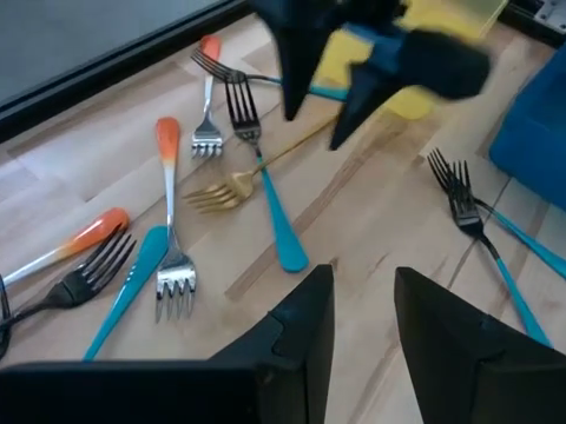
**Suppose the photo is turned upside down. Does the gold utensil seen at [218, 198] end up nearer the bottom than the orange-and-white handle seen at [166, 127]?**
no

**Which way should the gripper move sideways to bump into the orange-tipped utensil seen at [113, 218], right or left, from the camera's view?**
left

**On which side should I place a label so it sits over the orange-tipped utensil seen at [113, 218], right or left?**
left

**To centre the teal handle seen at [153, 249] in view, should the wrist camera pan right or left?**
left

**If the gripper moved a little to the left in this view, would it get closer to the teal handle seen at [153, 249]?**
yes

